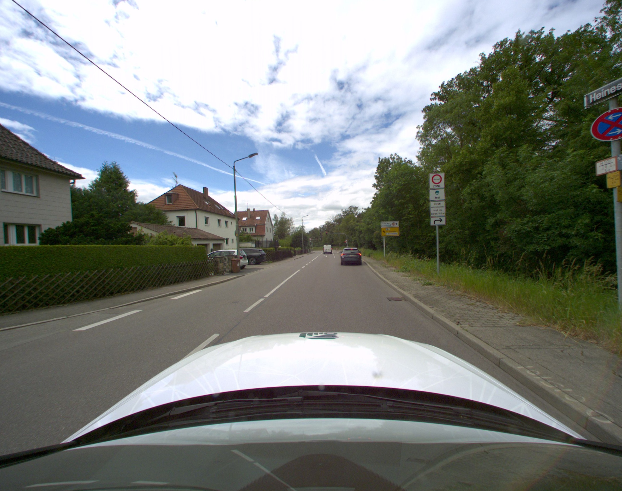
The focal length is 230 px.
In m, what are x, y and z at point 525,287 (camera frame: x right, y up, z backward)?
(4.22, -0.86, -4.68)

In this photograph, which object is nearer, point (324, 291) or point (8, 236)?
point (324, 291)

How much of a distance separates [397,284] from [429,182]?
398 cm

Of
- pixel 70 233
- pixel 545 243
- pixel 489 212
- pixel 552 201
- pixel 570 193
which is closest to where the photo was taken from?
pixel 570 193

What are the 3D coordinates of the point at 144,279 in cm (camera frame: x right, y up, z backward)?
(-697, -142, -949)

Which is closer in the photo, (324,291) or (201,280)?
(324,291)

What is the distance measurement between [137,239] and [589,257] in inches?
868

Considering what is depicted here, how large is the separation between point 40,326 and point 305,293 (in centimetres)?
665

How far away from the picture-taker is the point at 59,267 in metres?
7.21

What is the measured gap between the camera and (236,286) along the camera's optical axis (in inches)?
404

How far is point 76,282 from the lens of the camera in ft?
23.9

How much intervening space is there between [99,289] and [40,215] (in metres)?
10.9

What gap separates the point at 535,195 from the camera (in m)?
8.33

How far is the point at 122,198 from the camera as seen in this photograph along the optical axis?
24653 millimetres

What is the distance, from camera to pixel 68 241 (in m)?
11.5

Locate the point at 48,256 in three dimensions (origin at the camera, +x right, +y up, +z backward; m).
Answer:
(-8.13, -0.37, -7.09)

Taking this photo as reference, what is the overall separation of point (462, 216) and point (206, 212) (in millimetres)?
29541

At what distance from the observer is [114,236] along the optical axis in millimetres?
13352

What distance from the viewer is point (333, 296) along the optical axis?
24.4ft

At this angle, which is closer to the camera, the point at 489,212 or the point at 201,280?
the point at 201,280

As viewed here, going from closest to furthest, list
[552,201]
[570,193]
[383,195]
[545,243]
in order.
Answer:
[570,193]
[552,201]
[545,243]
[383,195]

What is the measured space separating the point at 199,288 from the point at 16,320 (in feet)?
15.5

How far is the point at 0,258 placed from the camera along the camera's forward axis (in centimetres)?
636
